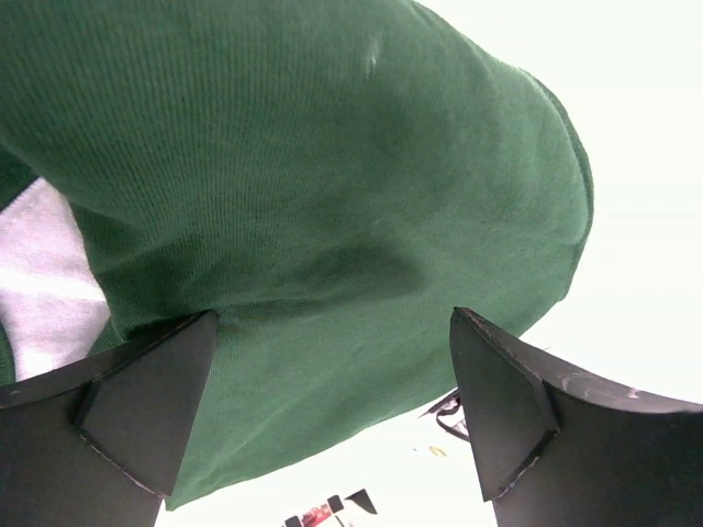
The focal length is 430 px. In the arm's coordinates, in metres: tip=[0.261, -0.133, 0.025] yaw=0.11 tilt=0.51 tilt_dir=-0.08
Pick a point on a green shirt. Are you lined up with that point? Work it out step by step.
Green shirt: at (331, 198)
Going straight down, the gripper lands at: (324, 310)
Error right in the image ≈ 0.007 m
Error up in the image ≈ 0.051 m
Image right, in the arm's axes = (cos(yaw), sin(yaw)) = (cos(0.11), sin(0.11)) = (0.994, 0.110)
Image up, in the arm's axes = (-sin(yaw), cos(yaw)) = (-0.110, 0.994)
Move = error right × image right + error up × image up = 0.007 × (0.994, 0.110) + 0.051 × (-0.110, 0.994) = (0.001, 0.051) m
New position = tip + move = (0.261, -0.133) + (0.001, 0.051) = (0.262, -0.082) m
Length of the move = √(0.001² + 0.051²) = 0.051 m
Lined up (within 0.02 m)? 0.051 ≥ 0.02, so no
